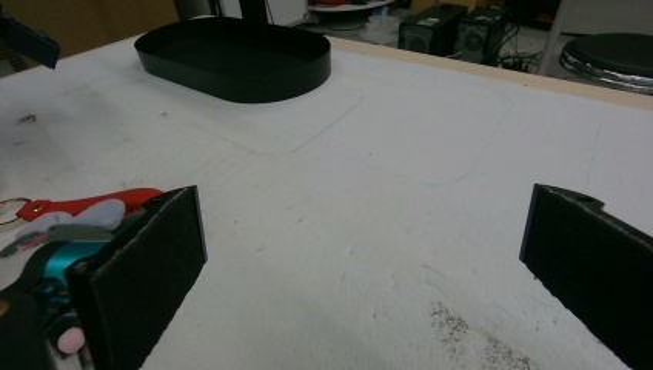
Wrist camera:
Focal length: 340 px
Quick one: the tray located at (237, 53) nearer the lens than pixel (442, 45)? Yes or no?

yes

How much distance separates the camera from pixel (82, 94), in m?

0.406 m

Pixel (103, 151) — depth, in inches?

11.9 in

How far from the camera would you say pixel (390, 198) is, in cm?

23.5 cm

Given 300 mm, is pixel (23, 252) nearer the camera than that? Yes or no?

yes

